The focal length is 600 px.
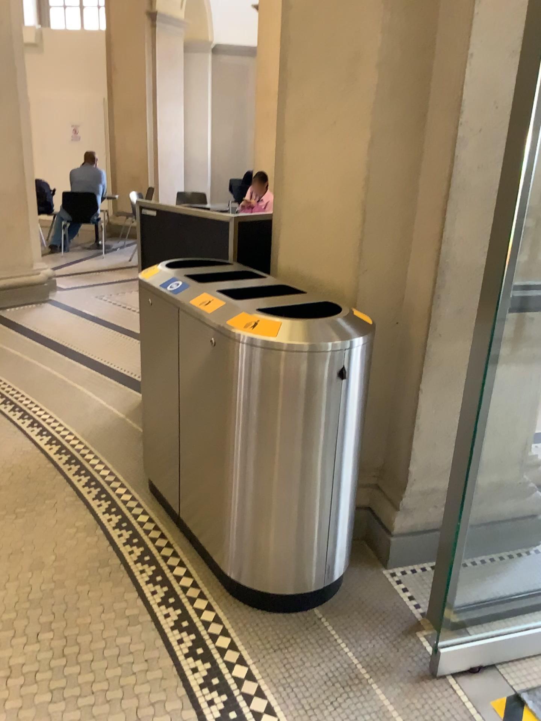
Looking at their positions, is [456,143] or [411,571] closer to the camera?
[456,143]

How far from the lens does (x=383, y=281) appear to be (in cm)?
220

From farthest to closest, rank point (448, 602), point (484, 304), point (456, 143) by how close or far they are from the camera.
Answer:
point (448, 602) → point (456, 143) → point (484, 304)

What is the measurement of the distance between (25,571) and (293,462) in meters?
1.13

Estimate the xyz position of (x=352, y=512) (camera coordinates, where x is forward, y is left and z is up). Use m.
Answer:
(2.42, -0.32, -0.62)

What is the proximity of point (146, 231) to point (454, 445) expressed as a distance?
2021 millimetres

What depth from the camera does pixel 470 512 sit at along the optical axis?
7.75 ft

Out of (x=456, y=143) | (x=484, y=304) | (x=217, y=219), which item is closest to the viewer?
(x=484, y=304)

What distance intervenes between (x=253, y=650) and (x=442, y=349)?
1.19m

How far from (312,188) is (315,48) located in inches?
19.6

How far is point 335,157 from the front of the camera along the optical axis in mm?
2203

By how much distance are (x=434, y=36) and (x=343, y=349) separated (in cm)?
106

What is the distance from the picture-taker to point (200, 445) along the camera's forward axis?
2.12m

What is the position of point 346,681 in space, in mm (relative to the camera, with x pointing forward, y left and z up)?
(1797, -224, -967)

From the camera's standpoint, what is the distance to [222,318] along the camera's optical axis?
187 centimetres

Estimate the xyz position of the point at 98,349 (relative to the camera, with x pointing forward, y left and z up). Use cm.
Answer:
(451, 130, 7)

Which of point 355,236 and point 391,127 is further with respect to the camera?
point 355,236

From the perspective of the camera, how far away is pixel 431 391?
7.20 feet

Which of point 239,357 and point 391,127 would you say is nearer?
point 239,357

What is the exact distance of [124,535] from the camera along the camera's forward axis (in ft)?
7.91

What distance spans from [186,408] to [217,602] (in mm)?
680

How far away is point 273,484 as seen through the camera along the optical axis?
1.88 metres

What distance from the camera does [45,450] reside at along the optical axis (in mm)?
3033
